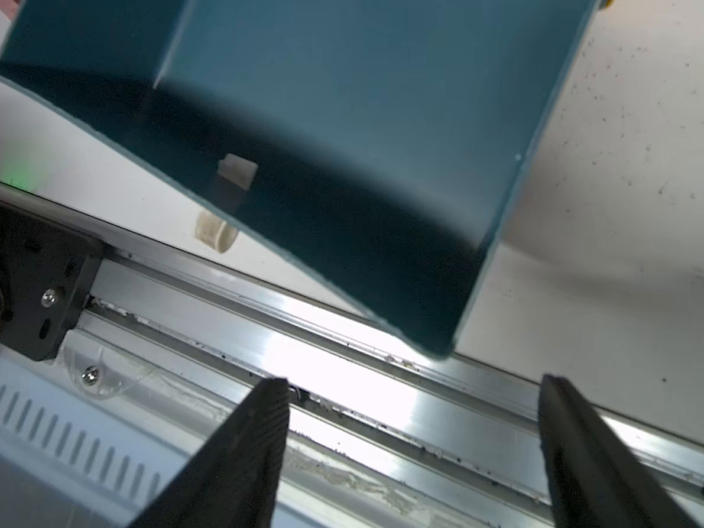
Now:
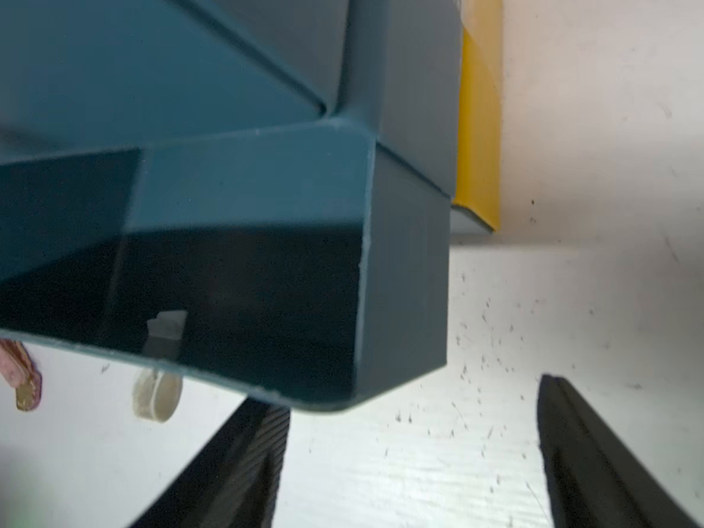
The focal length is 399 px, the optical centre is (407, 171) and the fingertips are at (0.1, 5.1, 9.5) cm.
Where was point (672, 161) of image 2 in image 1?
out of view
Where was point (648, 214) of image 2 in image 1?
out of view
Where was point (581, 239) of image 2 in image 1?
[695, 8]
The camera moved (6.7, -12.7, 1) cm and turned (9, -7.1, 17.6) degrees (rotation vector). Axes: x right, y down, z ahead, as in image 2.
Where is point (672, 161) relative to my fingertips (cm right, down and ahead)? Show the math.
Match in image 1: out of view, so can't triangulate
Depth by eye ≈ 19.1 cm
Right of the camera = (x - centre x) · depth / focal length = (672 - 407) · 19.1 / 399 = 12.7 cm
Down from the camera = (y - centre y) · depth / focal length = (161 - 171) · 19.1 / 399 = -0.5 cm
From the fingertips = (right, down, depth) - fingertips = (12.7, -0.5, 19.1) - (0.1, 5.1, 9.5) = (12.6, -5.6, 9.6) cm
Between the fingers? no
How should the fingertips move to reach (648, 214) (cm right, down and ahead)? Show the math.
Match in image 1: out of view, so can't triangulate
Depth by eye ≈ 18.9 cm
Right of the camera = (x - centre x) · depth / focal length = (648 - 407) · 18.9 / 399 = 11.4 cm
Down from the camera = (y - centre y) · depth / focal length = (214 - 171) · 18.9 / 399 = 2.0 cm
From the fingertips = (right, down, depth) - fingertips = (11.4, 2.0, 18.9) - (0.1, 5.1, 9.5) = (11.3, -3.1, 9.4) cm
Between the fingers? no
